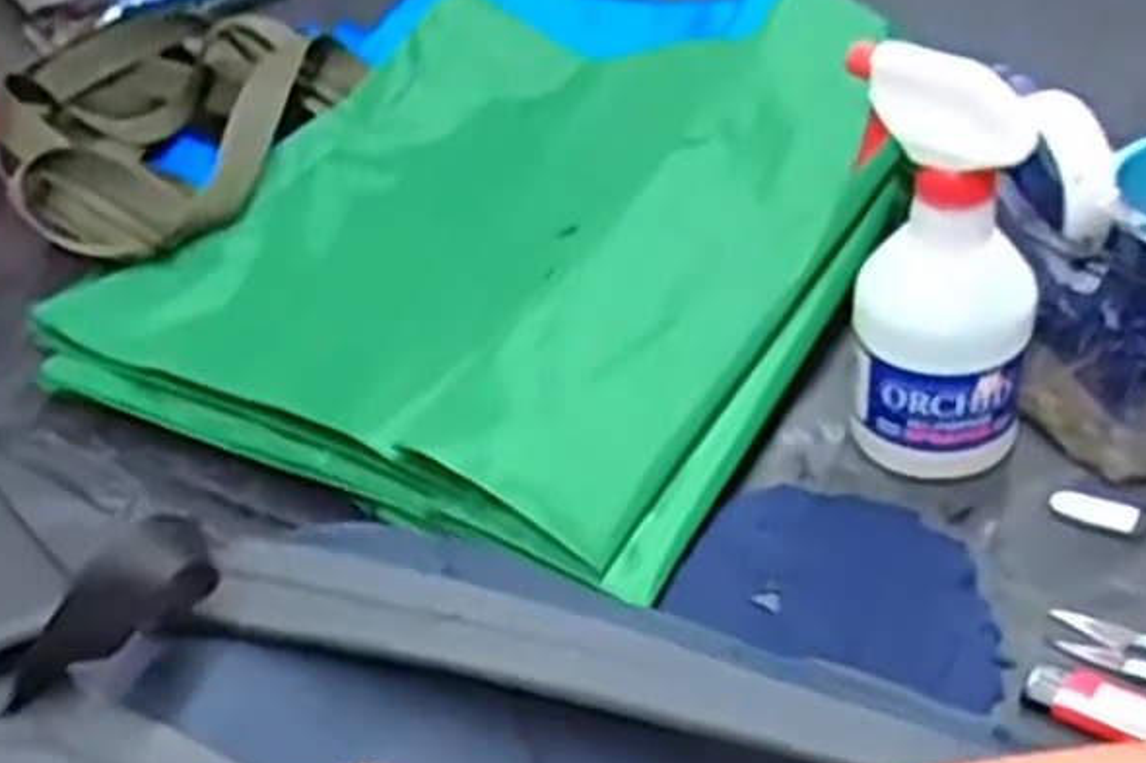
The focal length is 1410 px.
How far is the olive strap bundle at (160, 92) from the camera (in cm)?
85.8
